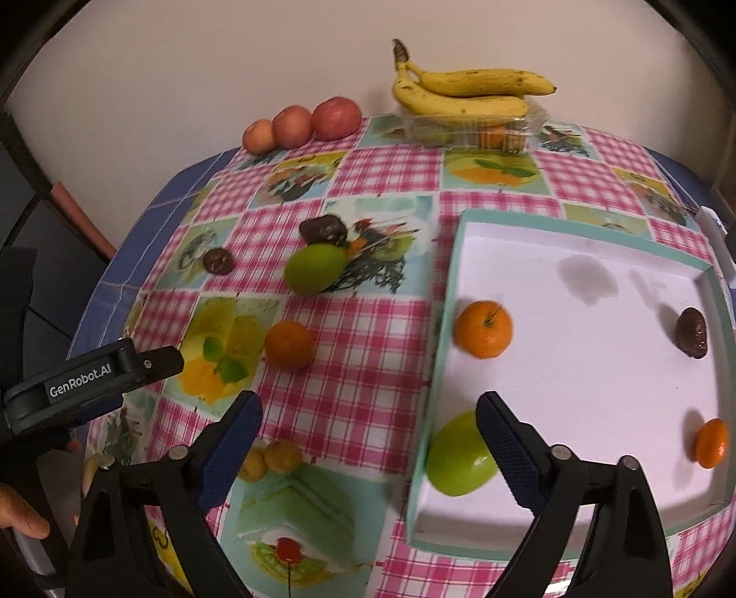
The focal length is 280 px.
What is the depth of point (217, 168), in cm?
47.0
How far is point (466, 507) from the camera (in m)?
0.130
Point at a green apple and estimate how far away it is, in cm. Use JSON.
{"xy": [456, 460], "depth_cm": 11.8}
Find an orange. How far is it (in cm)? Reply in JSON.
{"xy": [483, 329], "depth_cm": 15.3}
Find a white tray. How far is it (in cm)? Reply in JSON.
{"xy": [598, 364], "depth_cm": 14.4}
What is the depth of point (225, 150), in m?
0.517
